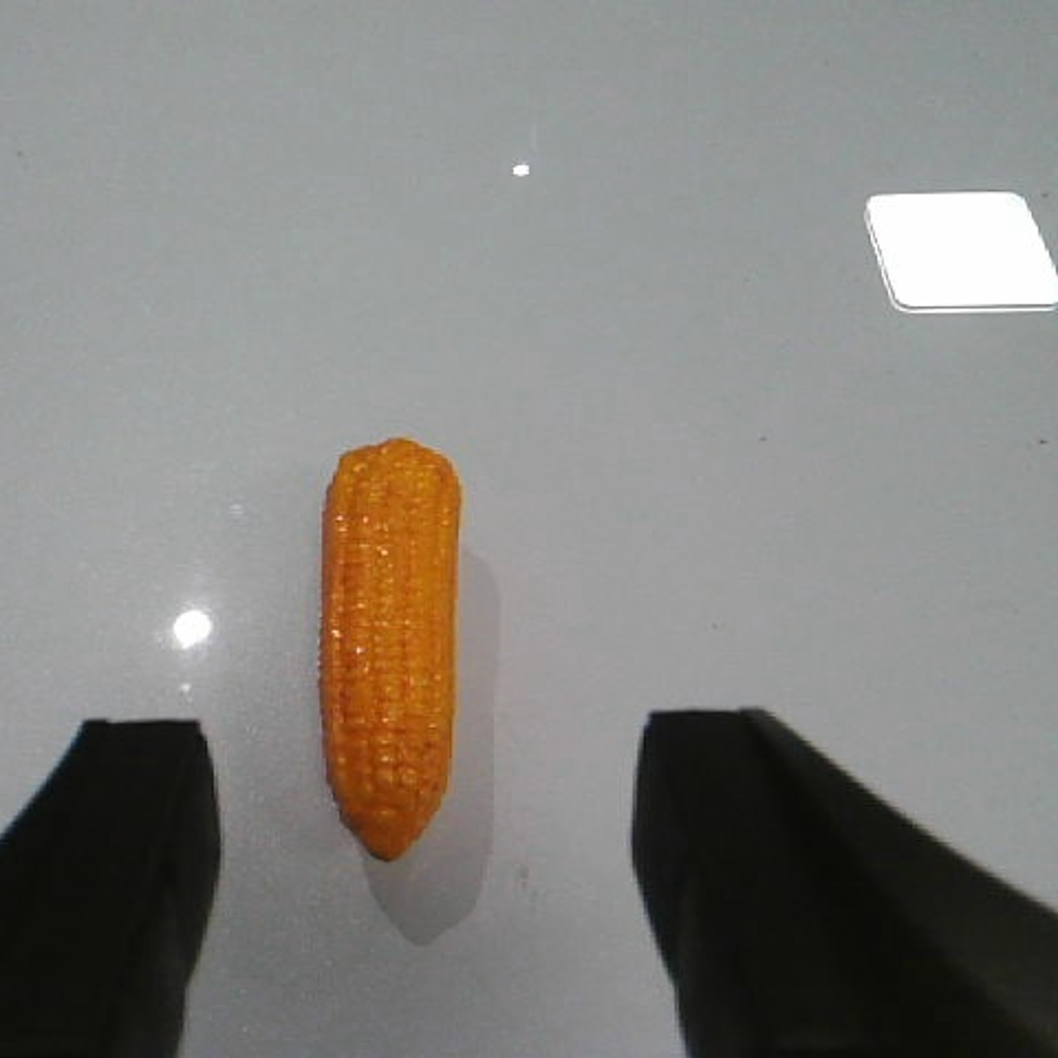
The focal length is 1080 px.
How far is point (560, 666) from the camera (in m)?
0.354
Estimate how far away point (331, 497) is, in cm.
35.4
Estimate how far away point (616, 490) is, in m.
0.393
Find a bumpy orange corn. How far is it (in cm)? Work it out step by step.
Position in the image: (393, 497)
Opposite edges: (381, 856), (394, 439)
Span in the image = √((394 − 381)² + (856 − 439)²) = 417 px
Actual span ≈ 13.1 cm
Depth = focal length × actual span / span in the image = 1080 × 13.1 / 417 = 33.9 cm
